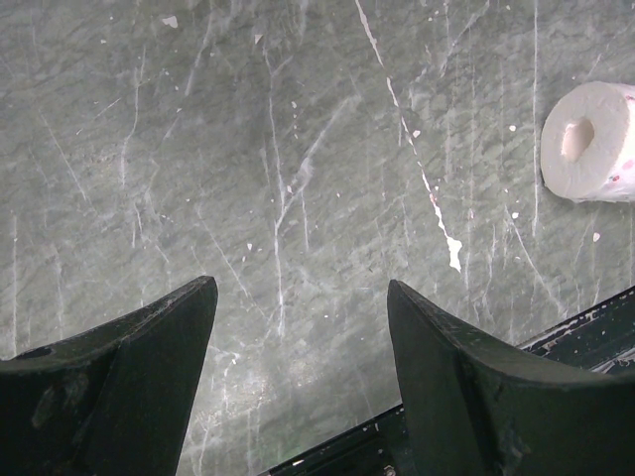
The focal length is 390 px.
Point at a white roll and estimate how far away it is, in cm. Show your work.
Pixel: (587, 141)
Opposite edges: (587, 83), (587, 199)
Apparent size = 199 - 83 = 116 px
Real size ≈ 11.0 cm
Depth = focal length × real size / apparent size = 390 × 11.0 / 116 = 37.0 cm
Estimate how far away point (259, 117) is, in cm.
37.4
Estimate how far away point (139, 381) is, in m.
0.089
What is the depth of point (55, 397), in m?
0.062
